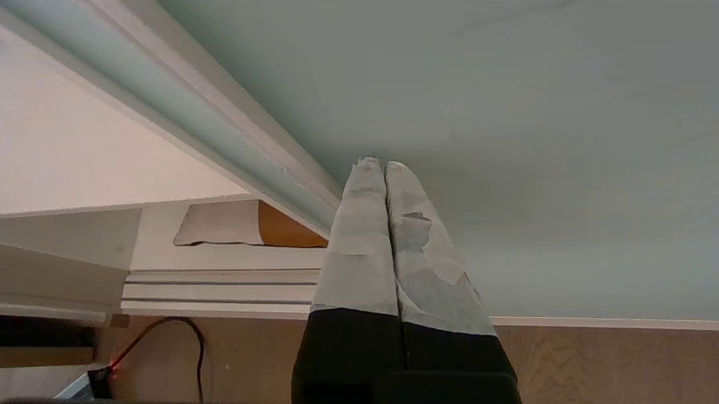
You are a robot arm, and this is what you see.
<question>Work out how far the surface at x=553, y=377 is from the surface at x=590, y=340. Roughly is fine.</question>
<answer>Roughly 10 cm.</answer>
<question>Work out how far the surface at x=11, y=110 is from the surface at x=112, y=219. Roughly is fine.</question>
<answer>Roughly 40 cm.</answer>
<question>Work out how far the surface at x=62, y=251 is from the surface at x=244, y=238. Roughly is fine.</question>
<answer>Roughly 40 cm.</answer>
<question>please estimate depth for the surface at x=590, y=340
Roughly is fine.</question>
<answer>Its depth is about 80 cm.</answer>
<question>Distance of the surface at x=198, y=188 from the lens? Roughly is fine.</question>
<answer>47 cm or so.</answer>
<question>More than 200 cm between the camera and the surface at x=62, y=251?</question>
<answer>no</answer>
